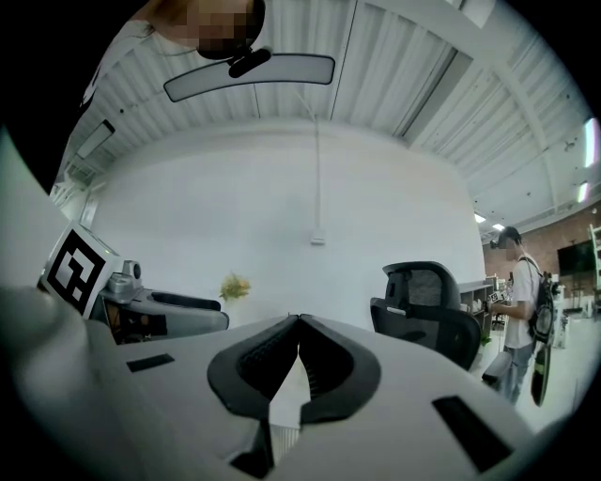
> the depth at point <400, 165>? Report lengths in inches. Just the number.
41.6
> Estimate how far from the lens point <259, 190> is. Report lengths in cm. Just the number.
89.6
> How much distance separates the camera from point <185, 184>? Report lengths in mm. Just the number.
881
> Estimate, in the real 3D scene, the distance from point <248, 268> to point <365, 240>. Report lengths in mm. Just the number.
732
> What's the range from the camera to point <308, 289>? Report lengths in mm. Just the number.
754
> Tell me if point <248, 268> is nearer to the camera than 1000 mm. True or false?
True
